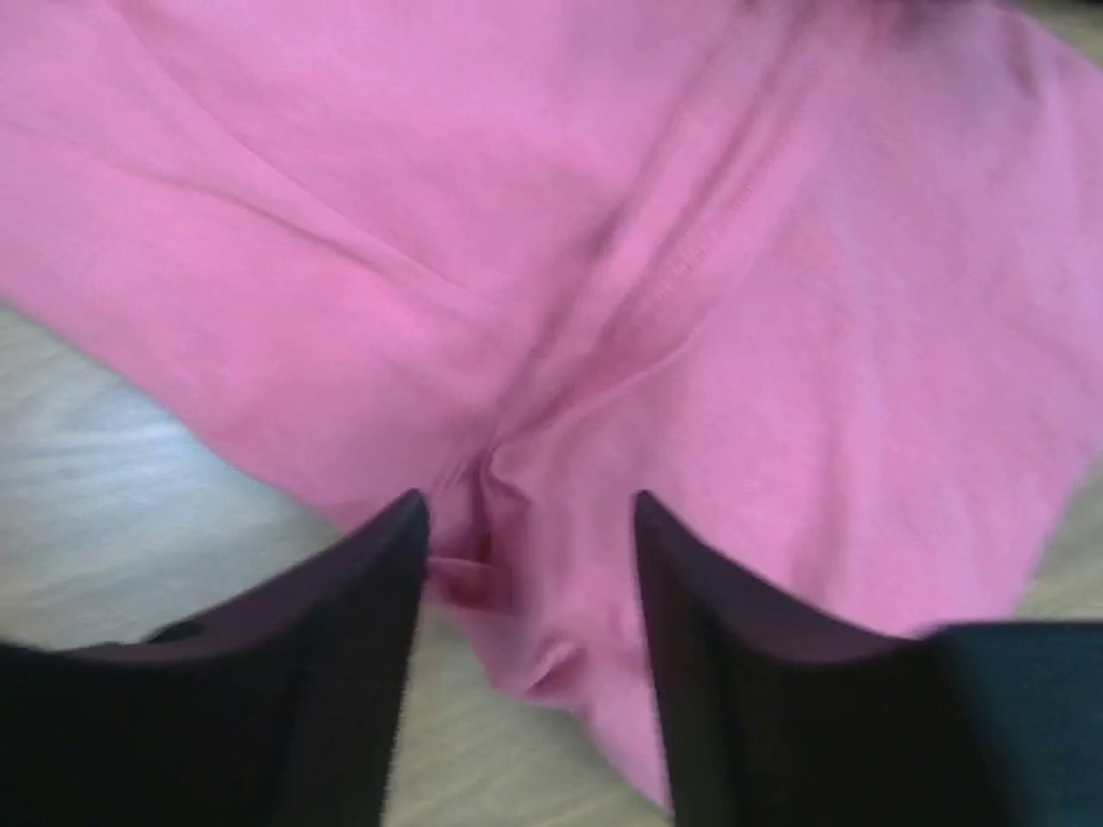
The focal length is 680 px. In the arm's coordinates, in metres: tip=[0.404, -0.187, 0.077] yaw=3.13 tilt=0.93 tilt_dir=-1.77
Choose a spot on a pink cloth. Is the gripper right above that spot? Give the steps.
Pink cloth: pixel (529, 262)
Going straight down, the gripper lands at: (488, 489)
Gap right in the picture ≈ 0.012 m
Gap up in the picture ≈ 0.069 m
Picture right, in the arm's axes = (cos(yaw), sin(yaw)) = (cos(3.13), sin(3.13)) = (-1.000, 0.012)
Picture up, in the arm's axes = (-sin(yaw), cos(yaw)) = (-0.012, -1.000)
Move = gap right × picture right + gap up × picture up = 0.012 × (-1.000, 0.012) + 0.069 × (-0.012, -1.000) = (-0.013, -0.069) m
Target = tip + move = (0.404, -0.187) + (-0.013, -0.069) = (0.391, -0.256) m
Length of the move = √((-0.013)² + (-0.069)²) = 0.070 m
Lined up (within 0.02 m)? 0.070 ≥ 0.02, so no
